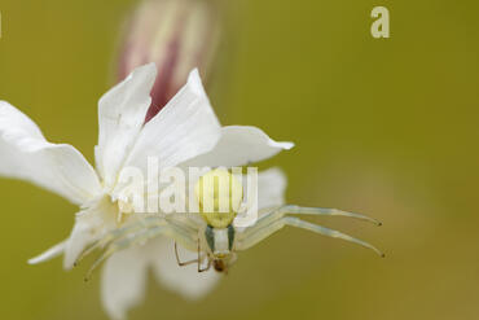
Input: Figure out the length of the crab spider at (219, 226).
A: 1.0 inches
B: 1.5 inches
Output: A
